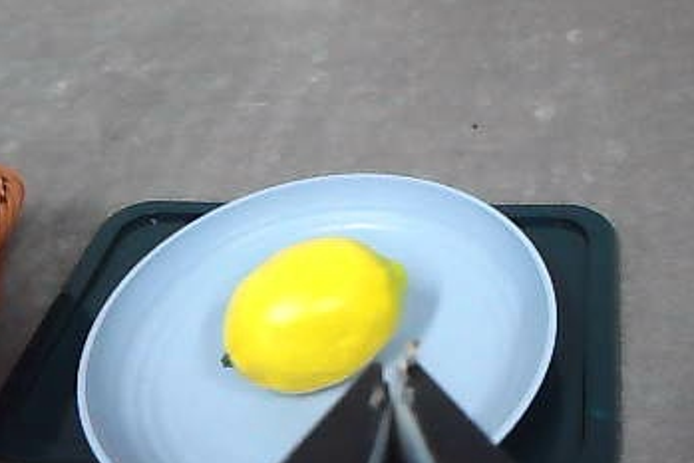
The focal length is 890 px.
Operator: Estimate the distance from the camera to the tray @ (563,440).
Robot: Depth: 34.5 centimeters.
Operator: how wide would u say the lemon @ (317,310) is
Robot: Close to 6.1 centimeters.
Operator: How far would I have to move to get from the lemon @ (317,310) to the tray @ (563,440) in a straight line?
Robot: 10.7 centimeters
